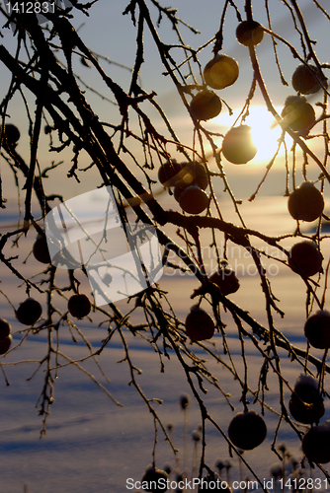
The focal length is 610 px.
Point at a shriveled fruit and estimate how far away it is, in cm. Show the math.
Position in the image: (306, 400)
Edges: (304, 375), (308, 423)
Size in the image = √((308 - 304)² + (423 - 375)²) = 48 px
True size ≈ 6.5 cm
Distance from the camera = focal length × true size / size in the image = 610 × 6.5 / 48 = 82.6 cm
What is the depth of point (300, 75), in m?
0.913
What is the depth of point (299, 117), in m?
0.840
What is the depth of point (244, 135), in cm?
79.3
